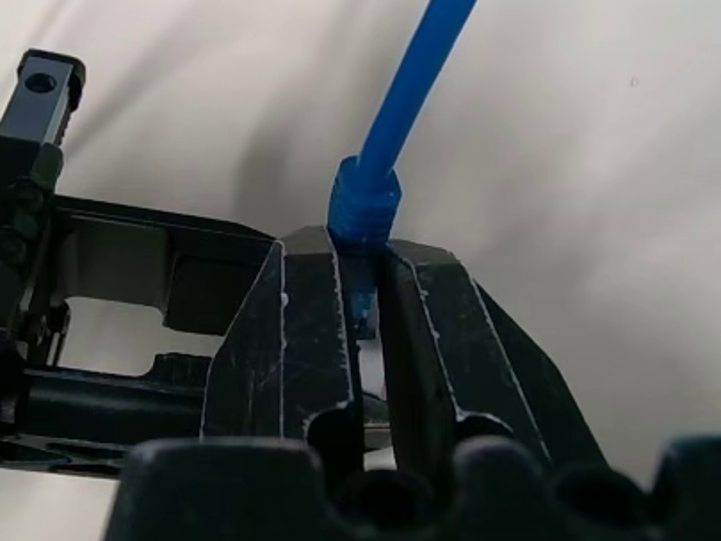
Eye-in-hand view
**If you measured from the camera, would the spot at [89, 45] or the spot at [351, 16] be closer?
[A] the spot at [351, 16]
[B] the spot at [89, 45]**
[A] the spot at [351, 16]

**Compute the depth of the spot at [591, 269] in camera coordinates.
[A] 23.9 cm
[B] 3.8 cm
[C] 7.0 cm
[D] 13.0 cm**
[D] 13.0 cm

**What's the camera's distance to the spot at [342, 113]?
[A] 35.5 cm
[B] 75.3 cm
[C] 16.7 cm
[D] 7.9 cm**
[C] 16.7 cm

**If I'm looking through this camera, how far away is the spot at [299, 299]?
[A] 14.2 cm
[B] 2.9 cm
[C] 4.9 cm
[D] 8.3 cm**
[D] 8.3 cm

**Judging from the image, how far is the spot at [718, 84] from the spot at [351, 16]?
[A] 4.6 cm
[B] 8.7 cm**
[B] 8.7 cm

